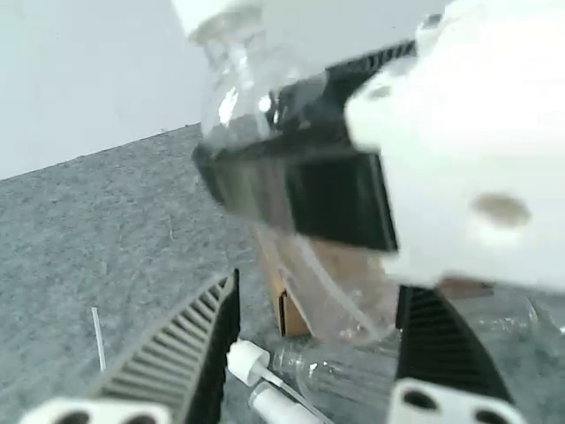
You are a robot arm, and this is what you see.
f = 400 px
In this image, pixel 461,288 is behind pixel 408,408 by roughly 18.6 centimetres.
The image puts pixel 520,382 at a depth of 22.1 centimetres.
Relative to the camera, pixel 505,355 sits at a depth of 23.3 centimetres.
